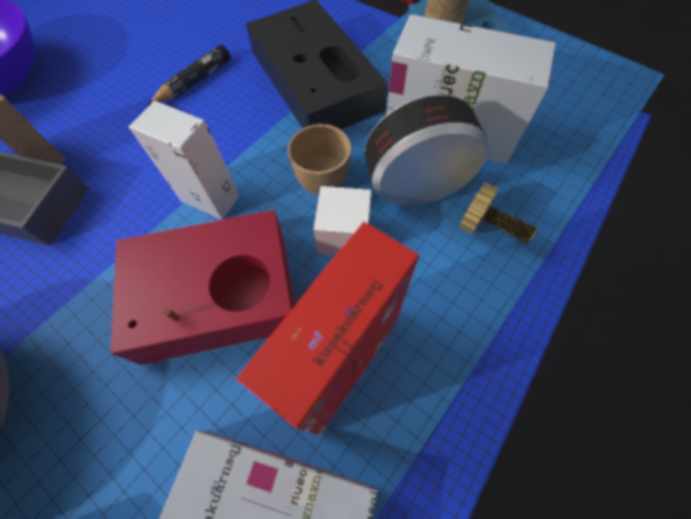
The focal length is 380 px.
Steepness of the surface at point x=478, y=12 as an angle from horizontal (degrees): 0 degrees
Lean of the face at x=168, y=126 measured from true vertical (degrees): 90 degrees
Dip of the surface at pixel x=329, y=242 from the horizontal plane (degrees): 90 degrees
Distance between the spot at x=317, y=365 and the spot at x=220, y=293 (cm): 14.3 cm
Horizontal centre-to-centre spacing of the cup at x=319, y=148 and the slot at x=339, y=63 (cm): 10.2 cm
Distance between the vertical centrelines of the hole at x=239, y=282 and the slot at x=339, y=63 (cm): 22.2 cm
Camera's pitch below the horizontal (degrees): 64 degrees
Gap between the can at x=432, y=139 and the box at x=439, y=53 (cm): 1.5 cm
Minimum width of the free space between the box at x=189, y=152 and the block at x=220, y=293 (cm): 2.5 cm
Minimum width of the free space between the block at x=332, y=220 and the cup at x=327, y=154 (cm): 1.3 cm
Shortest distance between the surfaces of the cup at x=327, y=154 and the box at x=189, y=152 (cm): 4.7 cm
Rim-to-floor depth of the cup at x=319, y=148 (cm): 3.0 cm
